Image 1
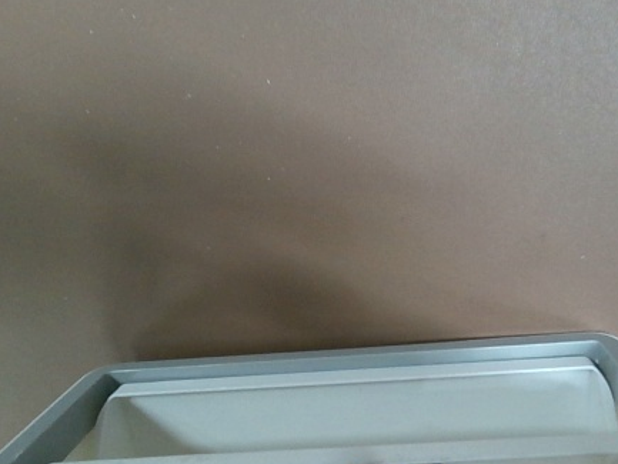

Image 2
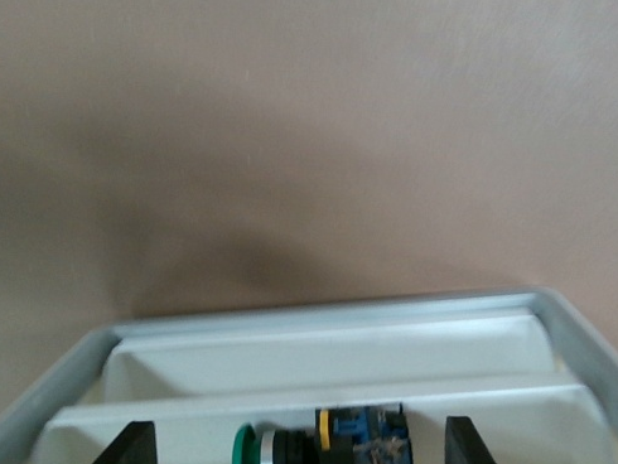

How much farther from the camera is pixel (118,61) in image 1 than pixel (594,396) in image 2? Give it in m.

0.080 meters

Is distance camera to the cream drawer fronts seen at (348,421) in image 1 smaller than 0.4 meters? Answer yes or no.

Yes

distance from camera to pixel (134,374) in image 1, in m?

0.304 meters

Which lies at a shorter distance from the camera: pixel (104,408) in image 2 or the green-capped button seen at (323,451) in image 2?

The green-capped button seen at (323,451) in image 2

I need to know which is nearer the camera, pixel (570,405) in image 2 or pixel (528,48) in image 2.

Pixel (570,405) in image 2

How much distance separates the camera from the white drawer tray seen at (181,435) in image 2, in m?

0.229 meters

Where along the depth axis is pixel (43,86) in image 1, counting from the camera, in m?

0.287 meters

